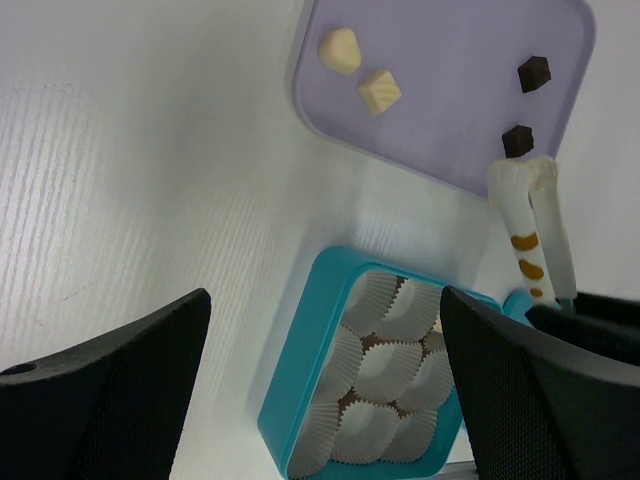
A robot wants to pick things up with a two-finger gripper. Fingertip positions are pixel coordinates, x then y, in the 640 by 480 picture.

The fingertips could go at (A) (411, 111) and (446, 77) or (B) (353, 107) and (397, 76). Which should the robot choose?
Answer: B

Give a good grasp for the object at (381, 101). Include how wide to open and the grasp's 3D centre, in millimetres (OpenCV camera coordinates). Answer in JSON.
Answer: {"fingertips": [[355, 109], [395, 74]], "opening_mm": 48, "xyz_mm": [40, -120, 312]}

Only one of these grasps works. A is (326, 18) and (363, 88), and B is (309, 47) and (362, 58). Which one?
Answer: B

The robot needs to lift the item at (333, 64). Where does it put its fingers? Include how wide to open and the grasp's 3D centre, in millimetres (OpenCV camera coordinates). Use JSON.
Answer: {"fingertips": [[330, 90], [343, 12]], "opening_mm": 56, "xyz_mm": [8, -141, 289]}

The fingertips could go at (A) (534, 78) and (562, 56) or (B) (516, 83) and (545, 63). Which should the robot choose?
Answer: B

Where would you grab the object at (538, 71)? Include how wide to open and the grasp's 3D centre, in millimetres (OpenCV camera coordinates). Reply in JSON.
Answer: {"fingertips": [[529, 43], [533, 102]], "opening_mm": 56, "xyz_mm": [205, -167, 386]}

